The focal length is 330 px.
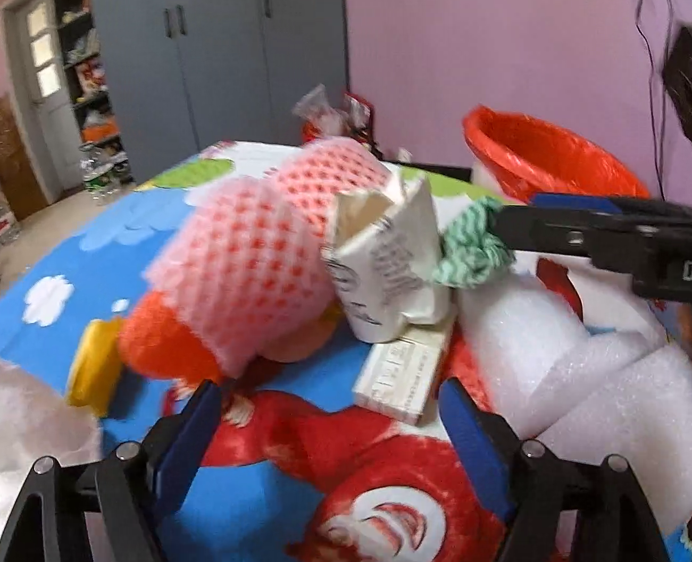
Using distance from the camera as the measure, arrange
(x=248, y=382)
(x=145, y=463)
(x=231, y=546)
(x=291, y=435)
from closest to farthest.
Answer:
1. (x=145, y=463)
2. (x=231, y=546)
3. (x=291, y=435)
4. (x=248, y=382)

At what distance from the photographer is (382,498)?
11.0 cm

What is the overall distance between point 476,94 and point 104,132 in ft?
7.186

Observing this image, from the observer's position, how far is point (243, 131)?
58.74 inches

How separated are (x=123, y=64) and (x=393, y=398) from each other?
1.763 meters

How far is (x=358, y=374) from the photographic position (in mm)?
155

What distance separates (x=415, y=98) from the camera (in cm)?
93.3

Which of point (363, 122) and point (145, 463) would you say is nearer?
point (145, 463)

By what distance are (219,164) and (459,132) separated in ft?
2.154

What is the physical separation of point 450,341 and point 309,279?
0.084 meters

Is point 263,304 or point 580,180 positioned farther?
point 580,180

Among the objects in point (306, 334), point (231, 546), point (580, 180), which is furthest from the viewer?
point (580, 180)

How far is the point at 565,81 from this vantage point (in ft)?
1.284

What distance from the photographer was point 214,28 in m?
1.086

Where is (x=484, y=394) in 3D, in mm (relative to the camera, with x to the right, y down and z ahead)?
(67, 54, 141)

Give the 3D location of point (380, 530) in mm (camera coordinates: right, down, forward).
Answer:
(15, 97, 100)

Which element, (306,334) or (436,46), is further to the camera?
(436,46)

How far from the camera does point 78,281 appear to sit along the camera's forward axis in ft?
0.710

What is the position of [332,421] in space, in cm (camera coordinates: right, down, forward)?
(-0.6, 6.3, 13.7)

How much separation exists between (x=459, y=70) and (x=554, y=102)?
32.8cm

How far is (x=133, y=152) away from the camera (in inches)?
52.75

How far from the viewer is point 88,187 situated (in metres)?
1.618
